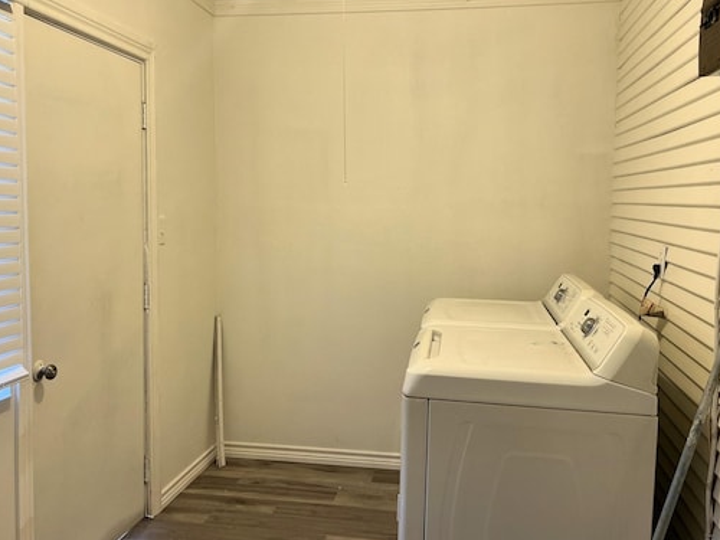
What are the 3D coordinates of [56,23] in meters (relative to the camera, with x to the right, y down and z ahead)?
(-1.05, -0.85, 2.23)

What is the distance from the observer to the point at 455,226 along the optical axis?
3470 millimetres

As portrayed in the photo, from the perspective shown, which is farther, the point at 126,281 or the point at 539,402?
the point at 126,281

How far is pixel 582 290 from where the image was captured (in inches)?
97.5

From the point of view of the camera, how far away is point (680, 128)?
2146 mm

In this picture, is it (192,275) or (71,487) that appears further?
(192,275)

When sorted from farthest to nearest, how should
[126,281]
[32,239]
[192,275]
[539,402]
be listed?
[192,275] > [126,281] > [32,239] > [539,402]

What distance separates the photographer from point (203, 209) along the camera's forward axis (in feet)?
11.4

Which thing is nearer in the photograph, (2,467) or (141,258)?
(2,467)

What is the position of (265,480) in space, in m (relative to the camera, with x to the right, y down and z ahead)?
(-0.50, 1.11, 3.47)

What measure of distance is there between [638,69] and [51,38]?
2.30m

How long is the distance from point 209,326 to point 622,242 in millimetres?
2159

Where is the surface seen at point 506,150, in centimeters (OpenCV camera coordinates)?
(75, -62, 341)

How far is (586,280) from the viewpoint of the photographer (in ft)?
11.1

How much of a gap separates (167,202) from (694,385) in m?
2.28

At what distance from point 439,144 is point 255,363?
1.58 metres

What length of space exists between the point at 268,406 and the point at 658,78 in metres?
2.55

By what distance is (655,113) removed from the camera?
2.47 meters

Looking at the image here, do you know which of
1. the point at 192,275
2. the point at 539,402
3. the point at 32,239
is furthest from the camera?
the point at 192,275

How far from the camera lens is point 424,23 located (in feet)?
11.2

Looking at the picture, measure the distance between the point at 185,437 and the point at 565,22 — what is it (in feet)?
9.34

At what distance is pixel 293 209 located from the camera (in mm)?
3602

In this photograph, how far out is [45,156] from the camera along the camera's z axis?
2179 millimetres
